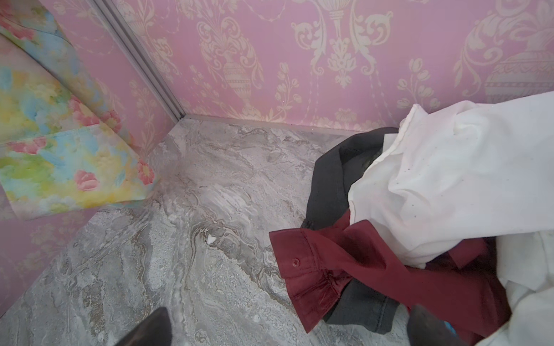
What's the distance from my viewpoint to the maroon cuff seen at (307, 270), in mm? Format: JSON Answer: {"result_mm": 318}
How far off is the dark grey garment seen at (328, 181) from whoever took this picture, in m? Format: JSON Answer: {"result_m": 0.439}
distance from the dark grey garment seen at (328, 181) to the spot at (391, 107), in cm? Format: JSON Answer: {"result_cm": 20.2}
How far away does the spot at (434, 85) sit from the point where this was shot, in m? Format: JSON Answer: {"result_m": 0.417}
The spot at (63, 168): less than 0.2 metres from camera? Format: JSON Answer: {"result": false}
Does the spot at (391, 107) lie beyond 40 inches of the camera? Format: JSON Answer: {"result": false}
